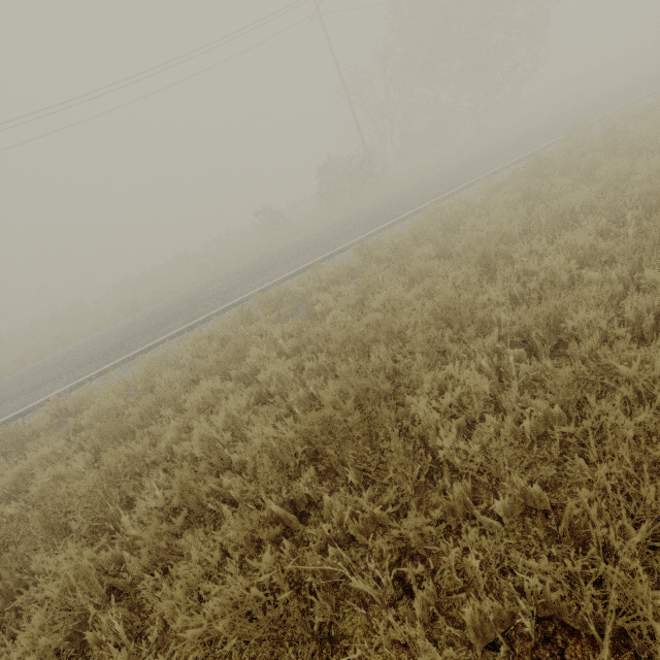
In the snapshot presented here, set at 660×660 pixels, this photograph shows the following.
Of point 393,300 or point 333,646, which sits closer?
point 333,646

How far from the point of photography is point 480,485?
2660 millimetres

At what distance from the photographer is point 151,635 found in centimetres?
256

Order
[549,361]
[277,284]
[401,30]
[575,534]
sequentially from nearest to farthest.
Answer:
1. [575,534]
2. [549,361]
3. [277,284]
4. [401,30]

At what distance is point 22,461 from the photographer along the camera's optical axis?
16.8 ft

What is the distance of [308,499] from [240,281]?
1036 centimetres

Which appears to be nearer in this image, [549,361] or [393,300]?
[549,361]

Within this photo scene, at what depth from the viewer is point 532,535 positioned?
222 cm

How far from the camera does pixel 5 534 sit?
13.5ft

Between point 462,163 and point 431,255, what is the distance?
1359 cm

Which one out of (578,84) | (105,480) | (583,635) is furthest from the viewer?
(578,84)

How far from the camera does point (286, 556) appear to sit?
2.45 meters

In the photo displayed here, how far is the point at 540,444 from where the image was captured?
276 centimetres

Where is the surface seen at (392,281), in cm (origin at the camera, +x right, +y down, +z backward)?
(123, -97, -652)

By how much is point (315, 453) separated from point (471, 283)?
335cm

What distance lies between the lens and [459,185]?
12727mm

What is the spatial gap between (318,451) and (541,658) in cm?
236

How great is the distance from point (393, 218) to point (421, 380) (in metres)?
9.71

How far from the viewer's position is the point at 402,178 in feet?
70.6

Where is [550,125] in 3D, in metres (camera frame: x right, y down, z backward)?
(11.36, -10.56, -17.03)

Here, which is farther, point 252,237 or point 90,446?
point 252,237
